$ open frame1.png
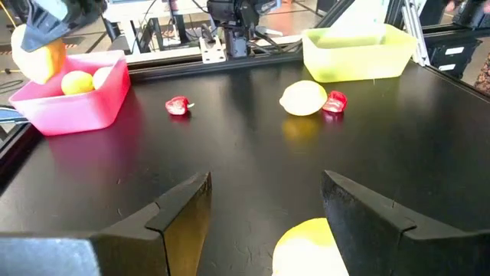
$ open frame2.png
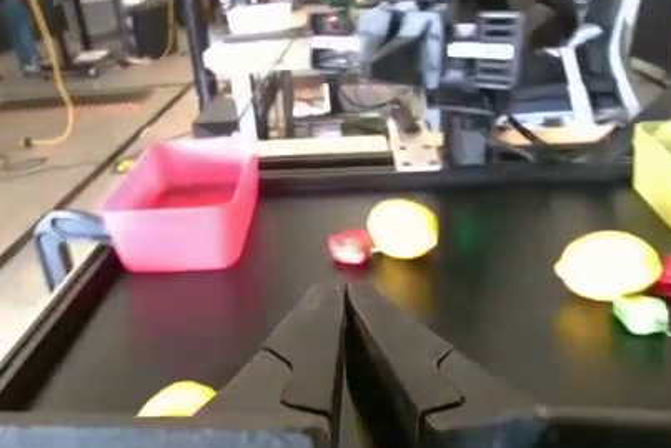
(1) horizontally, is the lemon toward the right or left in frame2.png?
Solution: left
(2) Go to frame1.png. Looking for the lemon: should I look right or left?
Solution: left
